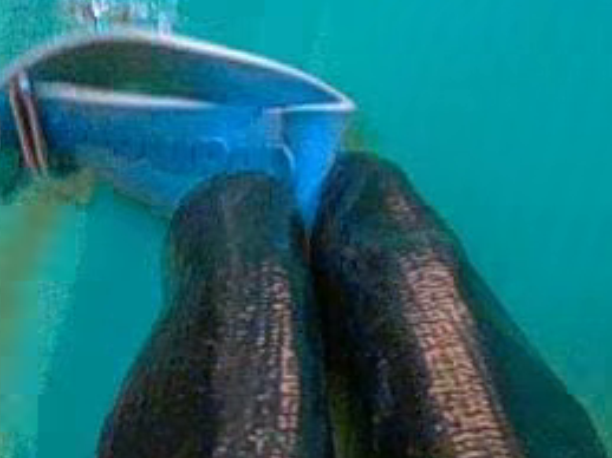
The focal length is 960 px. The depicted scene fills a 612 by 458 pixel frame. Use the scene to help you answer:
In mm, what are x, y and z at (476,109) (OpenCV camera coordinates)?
(17, -12, 96)

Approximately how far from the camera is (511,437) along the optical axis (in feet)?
0.221

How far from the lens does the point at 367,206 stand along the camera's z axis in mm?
94

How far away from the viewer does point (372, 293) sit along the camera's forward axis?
81mm

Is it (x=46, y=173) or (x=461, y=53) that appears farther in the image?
(x=46, y=173)

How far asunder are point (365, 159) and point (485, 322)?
0.027 metres

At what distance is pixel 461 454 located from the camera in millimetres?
65

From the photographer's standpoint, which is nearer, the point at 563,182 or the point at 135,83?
the point at 563,182

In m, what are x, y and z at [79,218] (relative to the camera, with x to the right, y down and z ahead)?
(-0.031, -0.002, 0.129)

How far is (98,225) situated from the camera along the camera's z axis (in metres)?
0.127

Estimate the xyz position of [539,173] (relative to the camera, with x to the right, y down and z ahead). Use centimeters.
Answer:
(2.2, -0.5, 9.2)

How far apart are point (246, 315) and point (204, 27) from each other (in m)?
0.057

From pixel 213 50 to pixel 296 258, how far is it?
0.122 feet

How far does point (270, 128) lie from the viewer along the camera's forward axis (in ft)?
0.360

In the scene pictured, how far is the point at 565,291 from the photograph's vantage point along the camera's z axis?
8.9 centimetres

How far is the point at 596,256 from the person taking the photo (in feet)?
0.291

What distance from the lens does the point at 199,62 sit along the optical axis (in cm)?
11.3

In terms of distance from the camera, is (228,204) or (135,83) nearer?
(228,204)

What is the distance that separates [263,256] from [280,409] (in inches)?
0.71

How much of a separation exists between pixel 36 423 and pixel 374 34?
0.234 feet
